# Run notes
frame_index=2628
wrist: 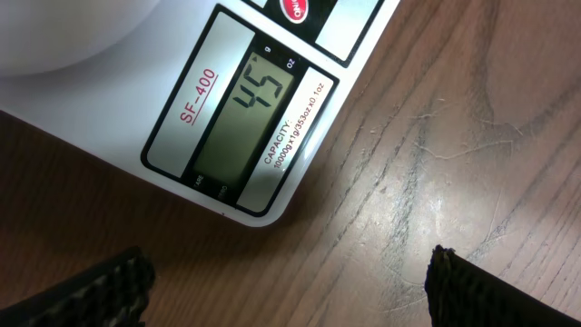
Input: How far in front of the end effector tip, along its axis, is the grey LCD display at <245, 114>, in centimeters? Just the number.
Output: 4.6
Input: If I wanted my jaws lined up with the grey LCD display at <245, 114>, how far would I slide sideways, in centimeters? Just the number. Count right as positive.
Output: -1.8
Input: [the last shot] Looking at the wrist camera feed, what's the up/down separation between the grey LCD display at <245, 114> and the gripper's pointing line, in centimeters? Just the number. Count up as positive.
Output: +3.7
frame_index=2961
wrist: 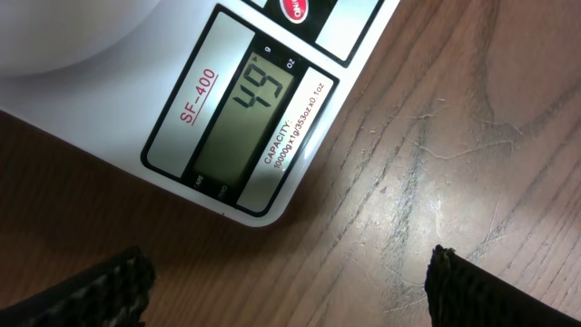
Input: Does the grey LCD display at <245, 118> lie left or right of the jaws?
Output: left
